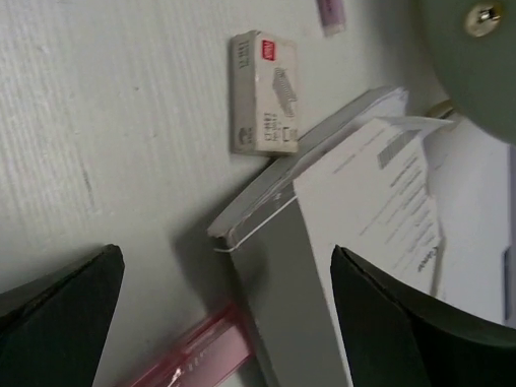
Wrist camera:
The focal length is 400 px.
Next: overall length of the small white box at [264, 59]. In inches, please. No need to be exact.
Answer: 2
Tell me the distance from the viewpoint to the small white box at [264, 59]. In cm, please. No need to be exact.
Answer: 18
